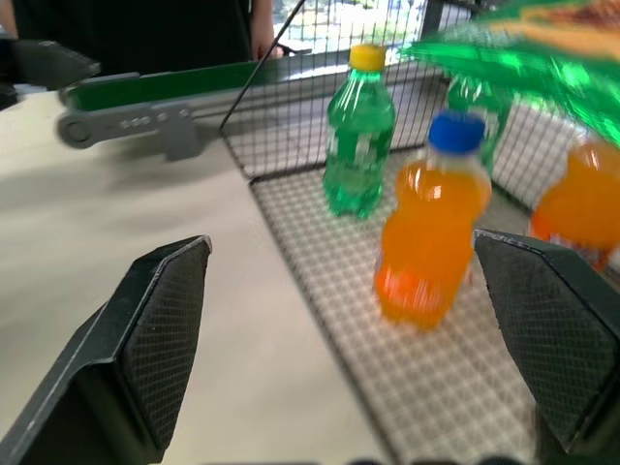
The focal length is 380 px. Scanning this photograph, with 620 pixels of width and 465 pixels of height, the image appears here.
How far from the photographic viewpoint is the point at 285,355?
0.895 ft

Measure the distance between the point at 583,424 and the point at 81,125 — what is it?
1.472 ft

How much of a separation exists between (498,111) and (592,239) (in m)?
0.152

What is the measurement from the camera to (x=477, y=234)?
0.339 ft

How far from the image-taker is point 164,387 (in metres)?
0.069

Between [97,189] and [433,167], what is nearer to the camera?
[433,167]

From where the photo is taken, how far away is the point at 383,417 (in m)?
0.239

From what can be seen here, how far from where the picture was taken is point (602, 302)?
2.47 inches

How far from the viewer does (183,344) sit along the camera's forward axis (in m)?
0.078

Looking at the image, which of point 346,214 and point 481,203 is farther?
point 346,214

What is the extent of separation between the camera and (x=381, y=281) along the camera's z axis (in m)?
0.270

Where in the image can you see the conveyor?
(144,96)

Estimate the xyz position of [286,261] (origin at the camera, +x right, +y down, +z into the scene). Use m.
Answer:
(-0.017, 0.027, 0.345)

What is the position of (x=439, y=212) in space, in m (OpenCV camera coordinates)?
(0.075, -0.011, 0.213)

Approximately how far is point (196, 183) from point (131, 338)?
39.2cm

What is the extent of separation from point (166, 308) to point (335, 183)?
29.9 centimetres

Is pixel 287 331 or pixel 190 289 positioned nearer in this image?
pixel 190 289

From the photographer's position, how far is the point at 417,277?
240 mm
